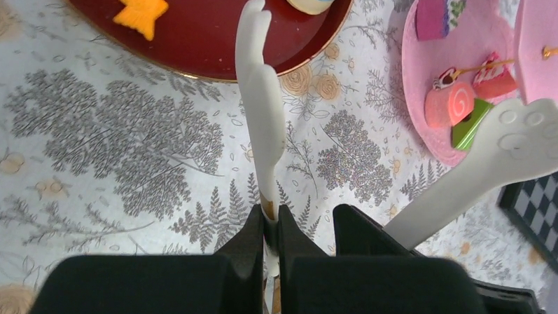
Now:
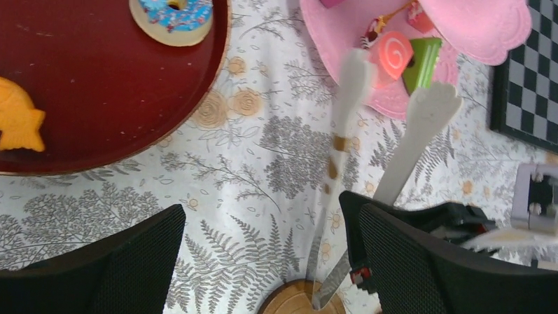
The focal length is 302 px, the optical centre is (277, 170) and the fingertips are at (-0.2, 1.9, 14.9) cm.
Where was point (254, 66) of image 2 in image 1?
[345, 59]
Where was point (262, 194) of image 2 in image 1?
[308, 174]
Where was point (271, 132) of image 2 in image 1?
[337, 122]
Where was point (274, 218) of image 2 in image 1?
[310, 200]
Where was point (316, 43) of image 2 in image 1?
[402, 64]
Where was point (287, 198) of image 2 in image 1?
[327, 187]
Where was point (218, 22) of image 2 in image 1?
[335, 6]
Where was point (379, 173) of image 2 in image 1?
[405, 202]
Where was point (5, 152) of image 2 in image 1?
[117, 26]
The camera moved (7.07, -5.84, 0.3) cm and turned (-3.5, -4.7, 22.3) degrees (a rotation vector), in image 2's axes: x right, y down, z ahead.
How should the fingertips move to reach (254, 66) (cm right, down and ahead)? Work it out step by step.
Match in image 1: (345, 59)
Lens distortion: small
Corrected for the turn = (345, 59) rotated by (3.5, 4.7, -22.3) degrees = (320, 13)
Parallax in x = 320 - 254 = 66 px
Pixels from centre = 320 - 277 = 43 px
Depth = (focal length · move right - pixels from centre · move ahead) / parallax = (302 · 7.07 - 43 · 0.3) / 66 = (2135.14 - 12.9) / 66 = 2122.24 / 66 = 32.2 cm
Right of the camera = (x - centre x) · depth / focal length = (254 - 277) · 32.2 / 302 = -2.5 cm
Down from the camera = (y - centre y) · depth / focal length = (66 - 170) · 32.2 / 302 = -11.1 cm
From the fingertips = (right, down, depth) - fingertips = (-2.5, -11.1, 32.2) - (-0.2, 1.9, 14.9) = (-2.3, -13.0, 17.3) cm
Is that point where the fingertips would close? no
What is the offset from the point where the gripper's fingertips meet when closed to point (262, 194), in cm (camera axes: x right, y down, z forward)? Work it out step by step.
Match in image 1: (308, 174)
Lens distortion: small
Corrected for the turn = (308, 174) rotated by (3.5, 4.7, -22.3) degrees = (328, 139)
Parallax in x = 328 - 262 = 66 px
Pixels from centre = 328 - 277 = 51 px
Depth = (focal length · move right - pixels from centre · move ahead) / parallax = (302 · 7.07 - 51 · 0.3) / 66 = (2135.14 - 15.3) / 66 = 2119.84 / 66 = 32.1 cm
Right of the camera = (x - centre x) · depth / focal length = (262 - 277) · 32.1 / 302 = -1.6 cm
Down from the camera = (y - centre y) · depth / focal length = (194 - 170) · 32.1 / 302 = 2.6 cm
From the fingertips = (right, down, depth) - fingertips = (-1.6, 2.6, 32.1) - (-0.2, 1.9, 14.9) = (-1.4, 0.7, 17.2) cm
Is that point where the fingertips would close? no
